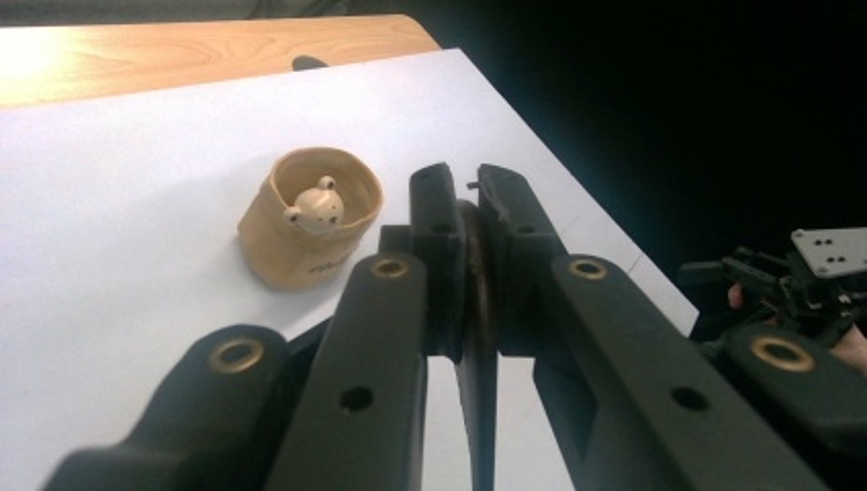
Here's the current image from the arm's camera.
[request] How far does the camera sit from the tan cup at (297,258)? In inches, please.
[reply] 11.3 in
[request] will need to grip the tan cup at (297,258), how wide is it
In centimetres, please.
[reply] 7.1 cm
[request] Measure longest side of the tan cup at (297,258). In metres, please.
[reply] 0.106 m
